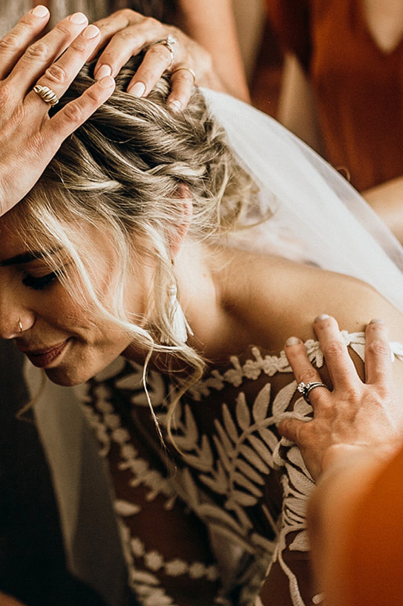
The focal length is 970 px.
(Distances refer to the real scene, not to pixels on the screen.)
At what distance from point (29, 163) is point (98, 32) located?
0.45 ft

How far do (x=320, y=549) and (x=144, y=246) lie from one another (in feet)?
1.27

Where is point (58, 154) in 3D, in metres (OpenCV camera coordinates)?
(-0.12, -0.13, 0.85)

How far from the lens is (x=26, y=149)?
0.77 m

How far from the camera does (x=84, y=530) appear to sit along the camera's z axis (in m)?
1.18

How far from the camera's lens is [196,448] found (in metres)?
1.03

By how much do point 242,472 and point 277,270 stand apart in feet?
0.69

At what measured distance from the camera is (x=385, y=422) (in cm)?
79

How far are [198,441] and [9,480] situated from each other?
0.83ft

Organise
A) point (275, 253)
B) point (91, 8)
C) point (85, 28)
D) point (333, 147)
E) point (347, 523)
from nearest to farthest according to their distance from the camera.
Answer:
1. point (347, 523)
2. point (85, 28)
3. point (275, 253)
4. point (91, 8)
5. point (333, 147)

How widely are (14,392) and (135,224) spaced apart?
0.95ft

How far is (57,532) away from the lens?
1156 mm

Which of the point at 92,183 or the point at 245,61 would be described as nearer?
the point at 92,183

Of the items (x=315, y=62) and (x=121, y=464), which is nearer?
(x=121, y=464)

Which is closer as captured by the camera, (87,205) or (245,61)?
(87,205)

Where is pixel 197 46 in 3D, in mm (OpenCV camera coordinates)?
(-5, -281, 1088)

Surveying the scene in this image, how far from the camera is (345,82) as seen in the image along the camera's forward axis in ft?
4.96

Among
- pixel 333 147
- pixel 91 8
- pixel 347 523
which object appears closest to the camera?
pixel 347 523

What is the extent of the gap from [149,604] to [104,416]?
22 cm

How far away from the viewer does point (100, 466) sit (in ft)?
3.91

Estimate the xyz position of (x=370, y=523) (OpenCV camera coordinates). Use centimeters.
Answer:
(9, 12, 50)

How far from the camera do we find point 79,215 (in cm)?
86

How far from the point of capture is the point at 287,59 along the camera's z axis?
166 centimetres
